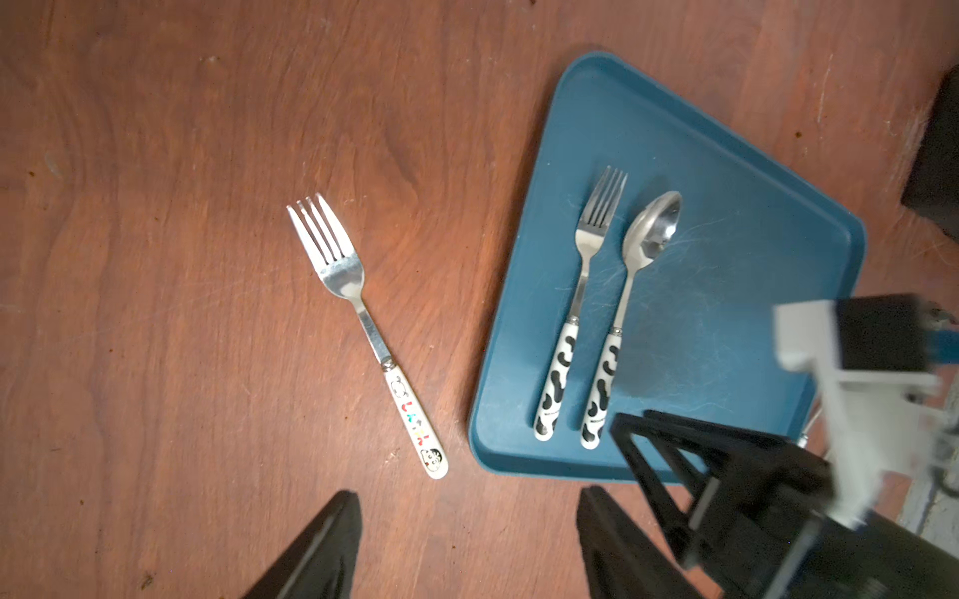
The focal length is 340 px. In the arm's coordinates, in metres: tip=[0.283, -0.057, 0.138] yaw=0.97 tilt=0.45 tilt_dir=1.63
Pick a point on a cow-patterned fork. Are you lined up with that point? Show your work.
Cow-patterned fork: at (607, 192)
Where the gripper would land: (403, 348)
Offset right in the picture ≈ 0.141 m
Offset up in the picture ≈ 0.092 m
Picture right, in the arm's axes = (cos(yaw), sin(yaw)) = (cos(0.97), sin(0.97)) = (0.565, 0.825)
Picture up, in the arm's axes = (-sin(yaw), cos(yaw)) = (-0.825, 0.565)
Move = offset right × picture right + offset up × picture up = 0.141 × (0.565, 0.825) + 0.092 × (-0.825, 0.565) = (0.004, 0.168) m
Target = tip + move = (0.283, -0.057) + (0.004, 0.168) = (0.287, 0.111) m
Distance to move = √(0.004² + 0.168²) = 0.168 m
Lined up (within 0.02 m)? 0.168 ≥ 0.02, so no
